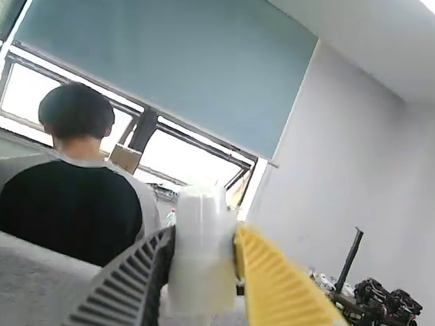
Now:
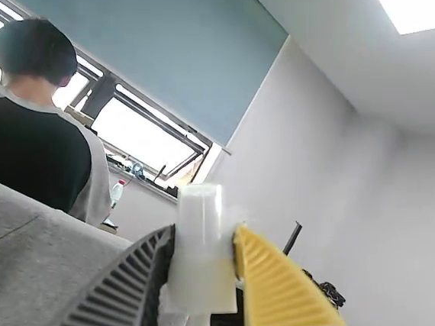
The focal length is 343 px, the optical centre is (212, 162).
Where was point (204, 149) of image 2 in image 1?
[251, 165]
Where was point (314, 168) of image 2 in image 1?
[368, 168]
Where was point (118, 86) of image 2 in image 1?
[160, 118]
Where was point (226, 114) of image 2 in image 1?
[266, 128]
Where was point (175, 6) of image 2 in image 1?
[202, 33]
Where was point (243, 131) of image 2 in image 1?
[286, 142]
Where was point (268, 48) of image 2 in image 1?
[300, 55]
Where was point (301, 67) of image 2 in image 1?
[338, 67]
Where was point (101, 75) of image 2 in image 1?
[142, 110]
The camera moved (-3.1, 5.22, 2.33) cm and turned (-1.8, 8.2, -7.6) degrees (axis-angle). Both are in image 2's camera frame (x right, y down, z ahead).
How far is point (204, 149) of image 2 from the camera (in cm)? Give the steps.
Match in image 1: (251, 165)
Lens distortion: small
Without the rotation = (251, 165) rotated by (1.8, -8.2, 7.6) degrees = (202, 156)
Parallax in y = 156 - 149 = 7 px, too small to triangulate
Depth ≈ 269.2 cm
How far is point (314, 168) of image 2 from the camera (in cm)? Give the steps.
Match in image 1: (368, 168)
Lens distortion: small
Without the rotation = (368, 168) rotated by (1.8, -8.2, 7.6) degrees = (311, 174)
Parallax in y = 174 - 168 = 6 px, too small to triangulate
Depth ≈ 321.6 cm
